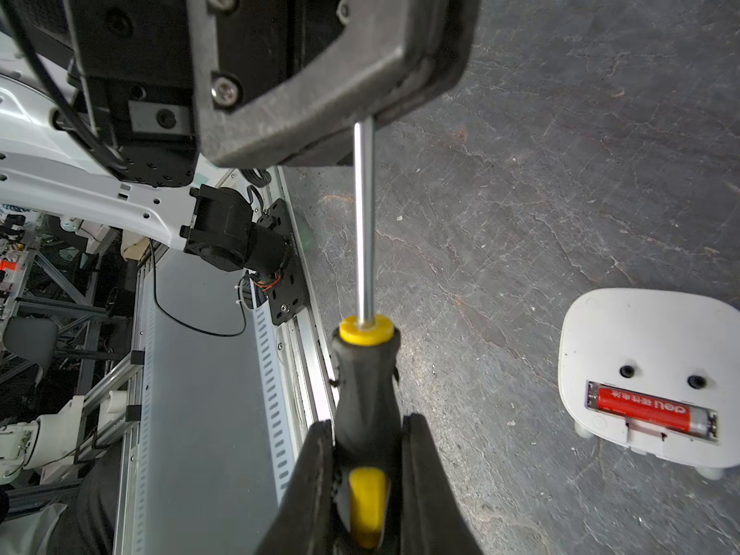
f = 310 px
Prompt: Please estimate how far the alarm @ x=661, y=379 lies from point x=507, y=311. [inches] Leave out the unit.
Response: 4.3

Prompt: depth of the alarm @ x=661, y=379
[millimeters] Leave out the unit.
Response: 189

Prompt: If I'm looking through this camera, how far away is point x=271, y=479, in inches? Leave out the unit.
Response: 15.5

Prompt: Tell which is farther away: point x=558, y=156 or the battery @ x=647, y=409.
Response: point x=558, y=156

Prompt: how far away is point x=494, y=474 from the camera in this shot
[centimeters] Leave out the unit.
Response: 25.8

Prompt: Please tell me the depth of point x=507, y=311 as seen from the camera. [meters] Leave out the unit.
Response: 0.281

